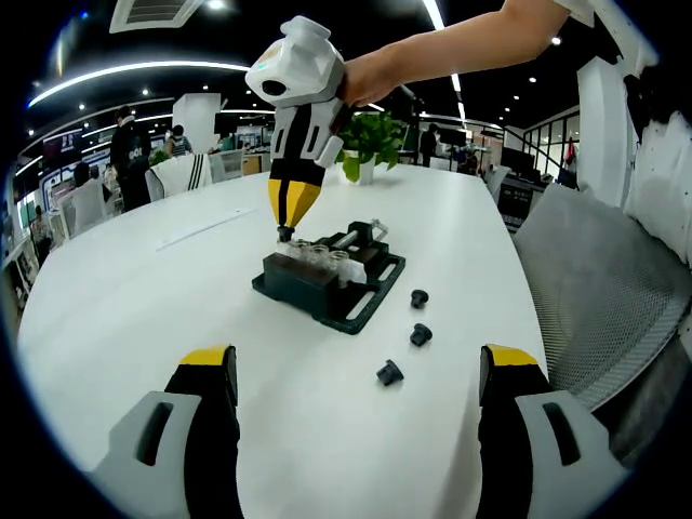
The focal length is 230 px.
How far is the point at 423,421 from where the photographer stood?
115 millimetres

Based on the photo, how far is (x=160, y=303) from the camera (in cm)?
19.5

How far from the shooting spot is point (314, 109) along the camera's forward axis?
18.6 cm

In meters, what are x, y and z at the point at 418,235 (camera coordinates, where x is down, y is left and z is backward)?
(-0.030, -0.118, -0.405)

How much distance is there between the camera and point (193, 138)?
383.6 centimetres

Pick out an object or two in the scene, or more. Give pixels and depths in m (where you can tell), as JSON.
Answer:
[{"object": "small dark rubber stopper", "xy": [284, 231], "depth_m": 0.221}, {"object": "grey chair", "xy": [606, 293]}, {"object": "vise", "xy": [282, 280], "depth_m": 0.207}]

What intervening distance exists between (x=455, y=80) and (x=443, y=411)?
19.329 ft

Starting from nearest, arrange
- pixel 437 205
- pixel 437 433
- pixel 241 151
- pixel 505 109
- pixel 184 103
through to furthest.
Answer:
pixel 437 433 < pixel 437 205 < pixel 241 151 < pixel 184 103 < pixel 505 109

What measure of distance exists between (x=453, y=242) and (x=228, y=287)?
358 mm

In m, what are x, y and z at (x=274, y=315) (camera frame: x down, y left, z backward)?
(0.062, 0.077, -0.206)

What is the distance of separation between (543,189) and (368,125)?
106.46 inches

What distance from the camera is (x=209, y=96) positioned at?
383.3cm

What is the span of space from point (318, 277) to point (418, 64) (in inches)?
9.35

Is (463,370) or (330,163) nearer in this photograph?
(463,370)

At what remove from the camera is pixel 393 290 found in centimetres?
25.1

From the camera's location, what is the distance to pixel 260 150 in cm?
509.3

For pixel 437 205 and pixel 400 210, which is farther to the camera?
pixel 437 205

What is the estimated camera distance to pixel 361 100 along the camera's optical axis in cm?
20.7
